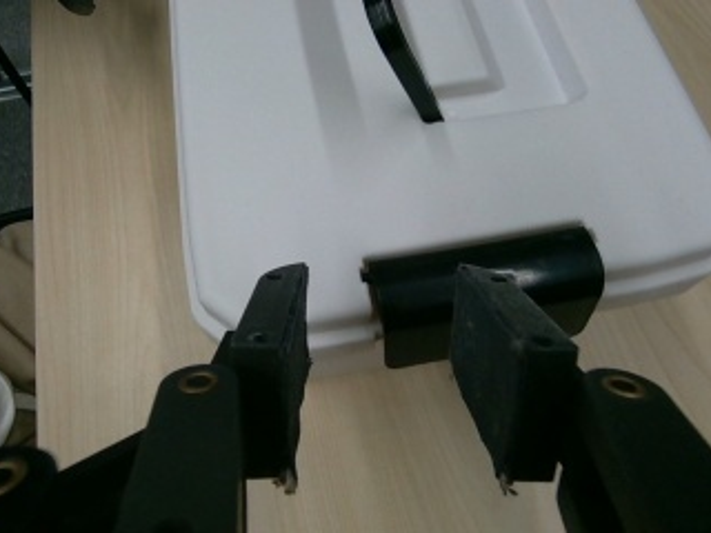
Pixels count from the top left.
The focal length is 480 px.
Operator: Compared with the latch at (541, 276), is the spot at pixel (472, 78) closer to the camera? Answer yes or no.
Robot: no
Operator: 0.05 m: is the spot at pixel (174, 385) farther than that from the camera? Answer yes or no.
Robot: yes
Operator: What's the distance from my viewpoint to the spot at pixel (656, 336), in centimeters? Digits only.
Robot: 28.9
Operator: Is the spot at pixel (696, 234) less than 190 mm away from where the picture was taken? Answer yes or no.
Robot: yes
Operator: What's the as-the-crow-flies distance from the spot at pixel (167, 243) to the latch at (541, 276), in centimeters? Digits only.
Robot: 23.9
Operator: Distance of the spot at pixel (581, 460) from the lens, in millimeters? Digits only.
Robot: 68
